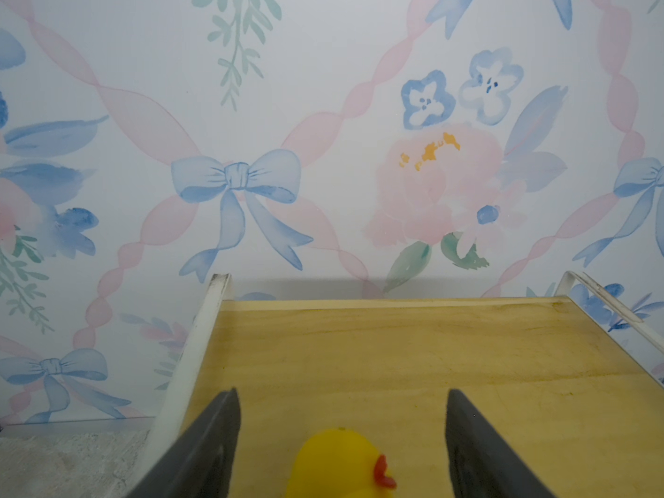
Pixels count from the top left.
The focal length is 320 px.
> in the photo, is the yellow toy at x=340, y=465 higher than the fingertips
no
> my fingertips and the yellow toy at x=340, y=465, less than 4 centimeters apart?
yes
